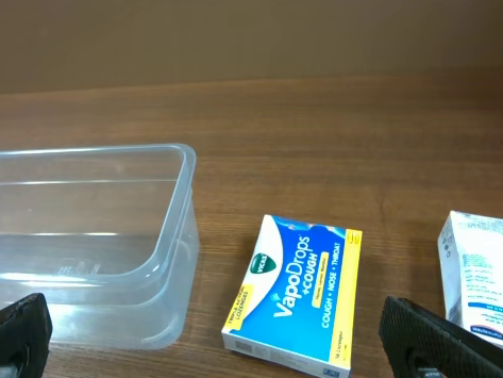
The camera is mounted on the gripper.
Prompt: fingertips—the container at column 63, row 223 distance? Give it in m. Roughly is fine. Answer in a sentence.
Response: The gap from the gripper tips to the container at column 63, row 223 is around 0.29 m.

Prompt: Please say if the box at column 287, row 326 is on the left or right of the tool. Answer in a sentence.
Response: To center on the box at column 287, row 326, the arm must translate right.

Prompt: Find the distance between the box at column 287, row 326 and the camera. Give it in m. Roughly is fine. Answer in a sentence.
Response: The picture puts the box at column 287, row 326 at a depth of 0.22 m.

